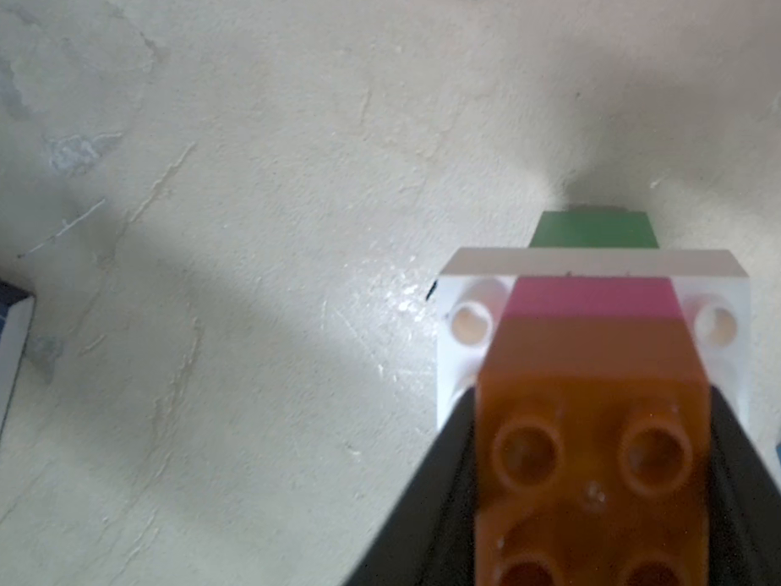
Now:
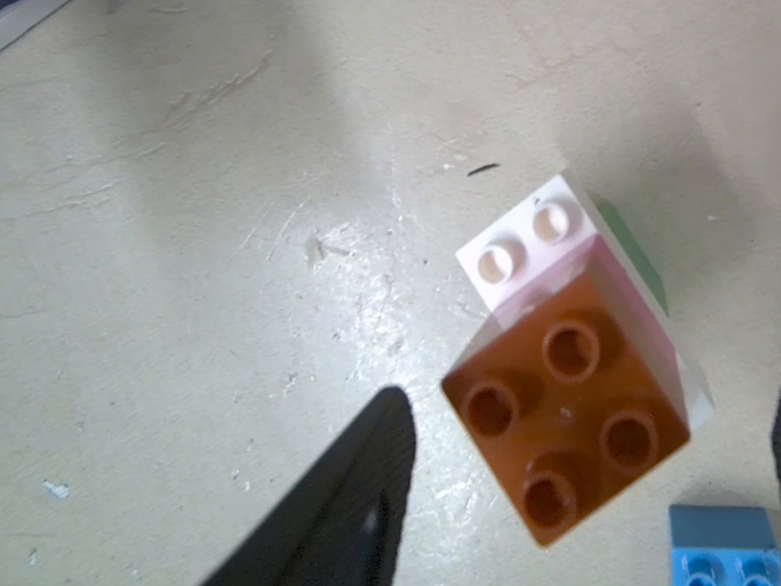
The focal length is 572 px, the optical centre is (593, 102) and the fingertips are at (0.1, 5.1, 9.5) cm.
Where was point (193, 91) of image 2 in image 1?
[160, 396]
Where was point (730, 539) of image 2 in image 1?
out of view
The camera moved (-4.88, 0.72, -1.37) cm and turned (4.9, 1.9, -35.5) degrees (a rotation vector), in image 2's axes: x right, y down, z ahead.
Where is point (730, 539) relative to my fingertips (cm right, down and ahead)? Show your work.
Same point in image 1: out of view, so can't triangulate
Depth ≈ 17.5 cm
Right of the camera ≈ 4.2 cm
Down from the camera ≈ 12.5 cm
From the fingertips = (right, down, depth) - fingertips = (4.2, 12.5, 17.5) - (0.1, 5.1, 9.5) = (4.1, 7.4, 8.0) cm
Between the fingers? no
